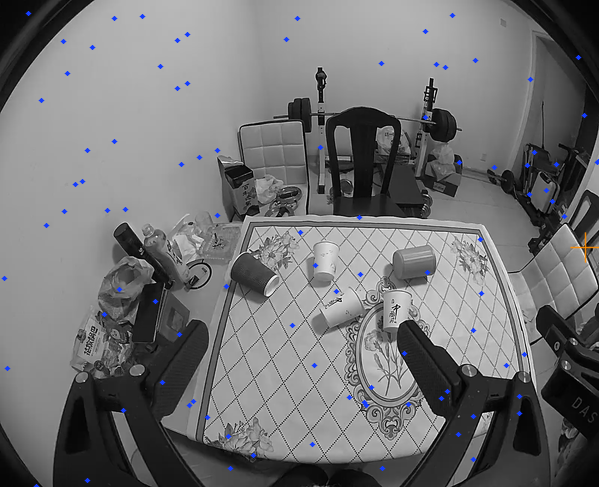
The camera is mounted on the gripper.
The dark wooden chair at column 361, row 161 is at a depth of 117 cm.
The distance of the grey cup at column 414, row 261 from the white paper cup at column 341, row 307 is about 22 cm.
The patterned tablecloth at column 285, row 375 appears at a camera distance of 46 cm.
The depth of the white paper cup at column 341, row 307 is 49 cm.
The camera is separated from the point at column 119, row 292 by 43 cm.
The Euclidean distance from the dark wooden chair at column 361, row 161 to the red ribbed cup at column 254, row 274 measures 95 cm.
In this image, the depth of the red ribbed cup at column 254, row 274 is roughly 56 cm.
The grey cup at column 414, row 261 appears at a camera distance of 53 cm.
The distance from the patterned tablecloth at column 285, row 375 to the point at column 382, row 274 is 36 cm.
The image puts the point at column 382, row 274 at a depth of 60 cm.
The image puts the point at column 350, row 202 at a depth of 133 cm.
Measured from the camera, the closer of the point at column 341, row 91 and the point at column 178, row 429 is the point at column 178, row 429.
